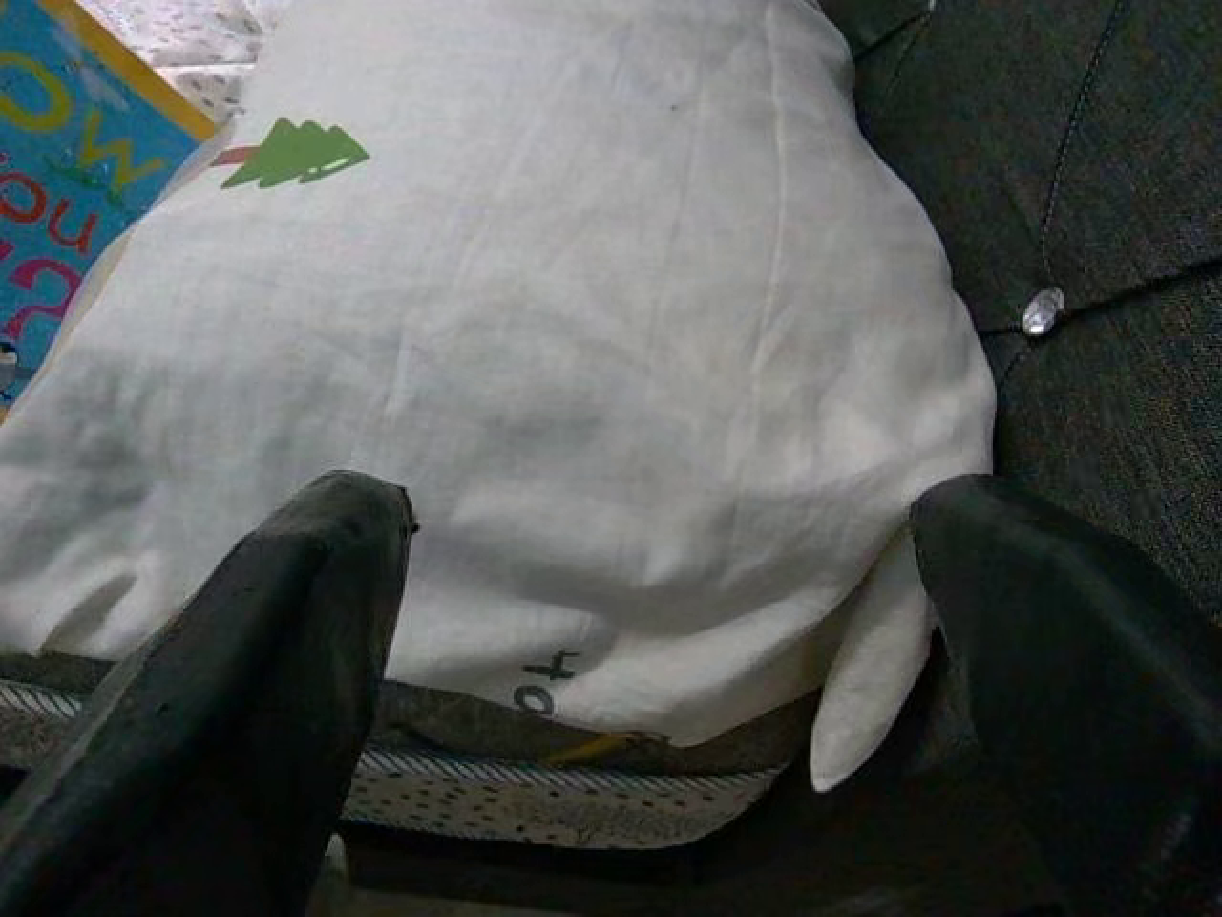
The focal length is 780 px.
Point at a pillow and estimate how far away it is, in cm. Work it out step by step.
Location: (573, 323)
Edge pixels: (93, 273), (992, 426)
Size in pixels = sqrt((992 - 93)**2 + (426 - 273)**2) = 912 px
Actual size ~ 30.3 cm
Distance = focal length * actual size / size in pixels = 780 * 30.3 / 912 = 25.9 cm
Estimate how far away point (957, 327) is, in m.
0.29
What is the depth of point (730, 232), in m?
0.26
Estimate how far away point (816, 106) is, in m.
0.33
